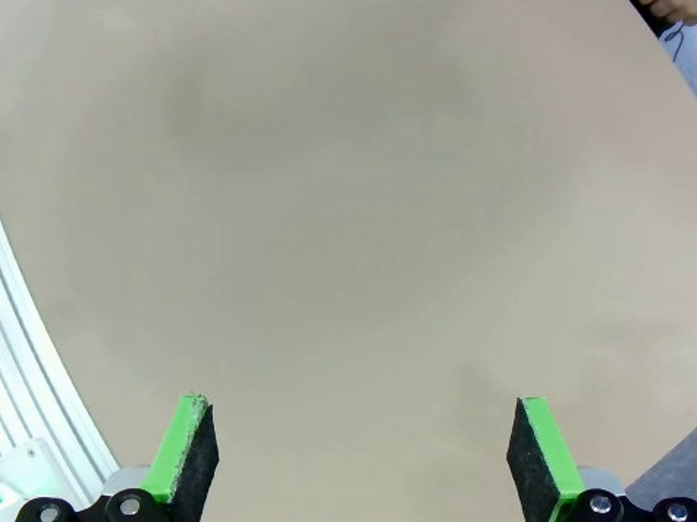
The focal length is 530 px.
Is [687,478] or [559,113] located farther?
[687,478]

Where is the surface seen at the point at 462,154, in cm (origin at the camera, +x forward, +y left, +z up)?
(40.2, -8.9, 8.3)

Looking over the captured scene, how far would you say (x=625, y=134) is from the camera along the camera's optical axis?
40.7 centimetres

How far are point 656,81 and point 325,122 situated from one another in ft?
1.011

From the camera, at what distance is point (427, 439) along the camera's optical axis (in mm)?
378

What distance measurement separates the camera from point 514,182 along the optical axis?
0.400 m

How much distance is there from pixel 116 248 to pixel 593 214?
38.1 cm

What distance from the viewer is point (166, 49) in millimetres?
407

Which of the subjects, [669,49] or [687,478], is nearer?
[687,478]

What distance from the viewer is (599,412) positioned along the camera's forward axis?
38.2 centimetres

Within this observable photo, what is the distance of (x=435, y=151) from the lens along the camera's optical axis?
0.401 meters

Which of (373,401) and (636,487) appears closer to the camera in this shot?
(373,401)

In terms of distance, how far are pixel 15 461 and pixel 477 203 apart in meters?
0.559

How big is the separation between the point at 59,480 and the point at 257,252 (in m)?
0.370

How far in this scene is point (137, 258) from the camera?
0.388 metres

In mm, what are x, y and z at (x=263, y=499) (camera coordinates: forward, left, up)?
(370, 64, -180)

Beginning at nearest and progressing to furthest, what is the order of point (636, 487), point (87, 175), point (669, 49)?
point (87, 175)
point (636, 487)
point (669, 49)

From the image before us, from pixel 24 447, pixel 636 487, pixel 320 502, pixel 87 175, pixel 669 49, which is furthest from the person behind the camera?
pixel 669 49

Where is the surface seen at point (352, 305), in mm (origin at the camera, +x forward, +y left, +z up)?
(388, -3, -33)

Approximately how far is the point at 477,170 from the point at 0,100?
1.403 feet

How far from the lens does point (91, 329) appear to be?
381 mm

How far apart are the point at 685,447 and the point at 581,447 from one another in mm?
1220

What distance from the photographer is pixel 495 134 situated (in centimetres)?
40.4
